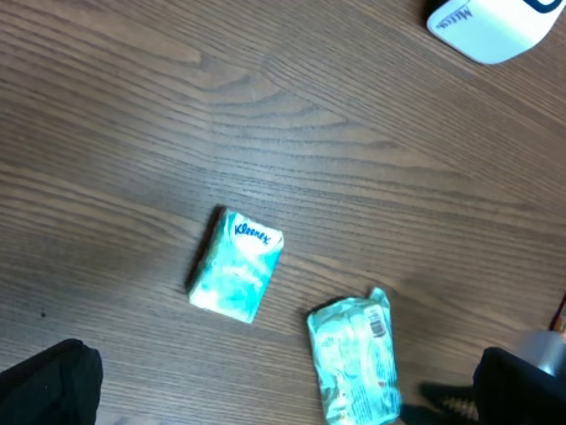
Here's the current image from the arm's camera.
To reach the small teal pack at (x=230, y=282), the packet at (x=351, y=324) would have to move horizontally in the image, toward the left.
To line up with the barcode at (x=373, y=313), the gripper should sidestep right.
